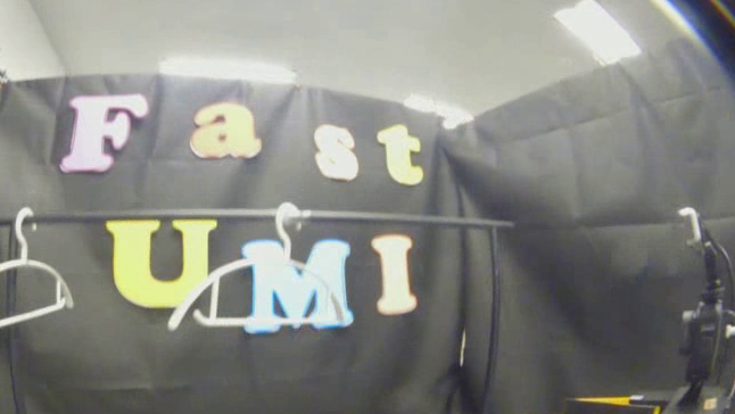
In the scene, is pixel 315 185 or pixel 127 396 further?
pixel 315 185

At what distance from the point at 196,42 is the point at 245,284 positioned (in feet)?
6.995

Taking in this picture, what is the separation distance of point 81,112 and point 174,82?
0.352 meters

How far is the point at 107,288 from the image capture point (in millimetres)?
795

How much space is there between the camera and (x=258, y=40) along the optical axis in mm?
2295

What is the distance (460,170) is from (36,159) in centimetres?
150.5

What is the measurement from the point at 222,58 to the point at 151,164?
185.6cm

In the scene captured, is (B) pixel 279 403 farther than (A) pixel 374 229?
No

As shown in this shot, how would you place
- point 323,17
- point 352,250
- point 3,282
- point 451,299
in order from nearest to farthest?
1. point 3,282
2. point 352,250
3. point 451,299
4. point 323,17

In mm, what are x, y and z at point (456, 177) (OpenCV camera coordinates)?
(366, -137, 1440)

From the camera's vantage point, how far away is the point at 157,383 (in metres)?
0.785

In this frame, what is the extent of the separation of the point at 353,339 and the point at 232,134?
866mm

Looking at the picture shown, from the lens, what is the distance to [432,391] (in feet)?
4.118

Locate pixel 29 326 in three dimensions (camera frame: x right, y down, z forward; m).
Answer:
(-0.921, 0.364, 0.628)

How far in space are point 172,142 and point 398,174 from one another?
2.700 ft

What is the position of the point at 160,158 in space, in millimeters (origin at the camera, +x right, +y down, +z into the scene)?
(-627, -194, 1000)

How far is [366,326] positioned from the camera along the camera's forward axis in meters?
1.155

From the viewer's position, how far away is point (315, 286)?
108.1cm

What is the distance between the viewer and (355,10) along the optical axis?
215.2cm

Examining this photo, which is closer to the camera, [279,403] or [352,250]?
[279,403]

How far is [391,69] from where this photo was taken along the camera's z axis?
2.889m

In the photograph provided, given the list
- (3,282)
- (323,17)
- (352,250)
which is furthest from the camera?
(323,17)

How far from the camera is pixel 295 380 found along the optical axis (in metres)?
0.988
